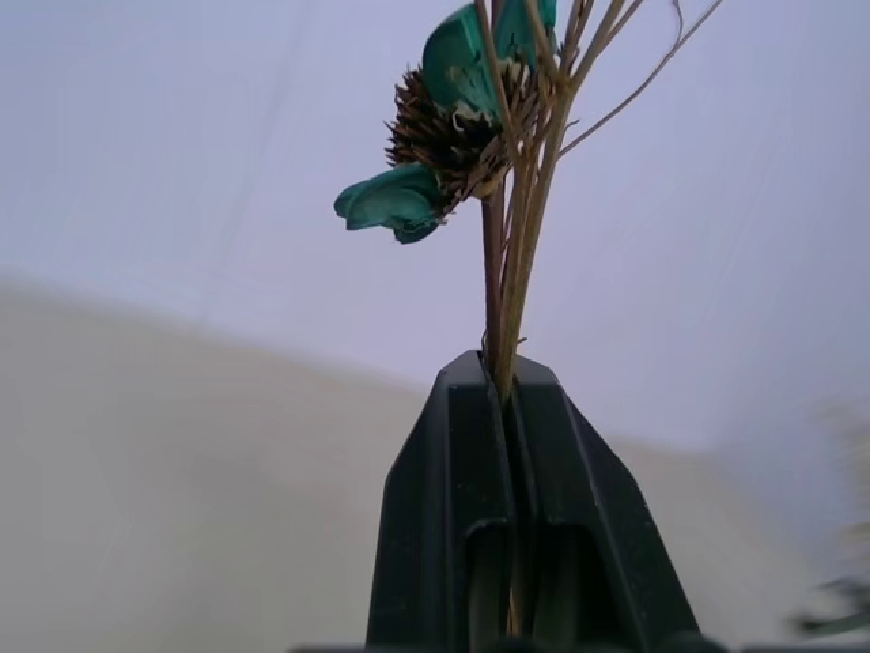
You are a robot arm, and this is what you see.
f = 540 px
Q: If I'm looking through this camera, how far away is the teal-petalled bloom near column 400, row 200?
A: 0.099 m.
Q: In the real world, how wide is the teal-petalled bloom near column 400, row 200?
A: 0.019 m.
